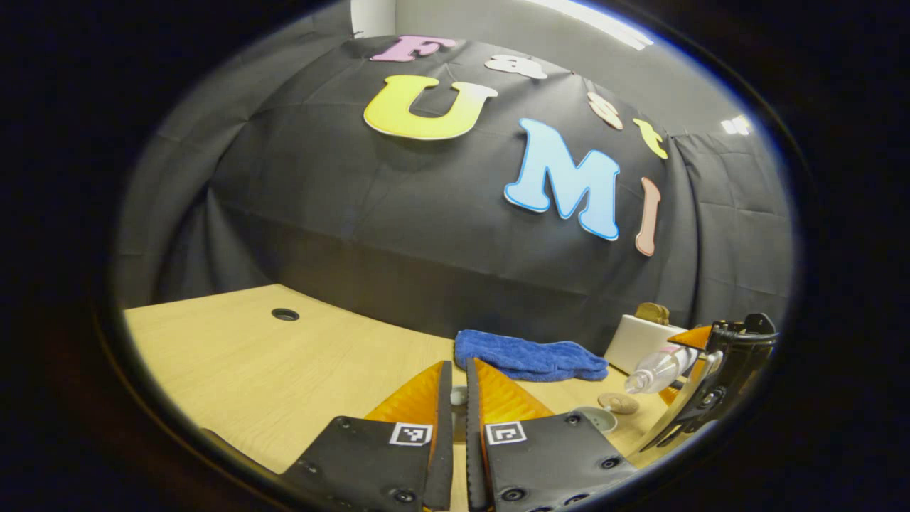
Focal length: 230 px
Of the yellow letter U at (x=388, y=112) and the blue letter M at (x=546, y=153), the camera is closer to the yellow letter U.
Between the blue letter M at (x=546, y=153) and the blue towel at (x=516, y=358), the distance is 59cm.
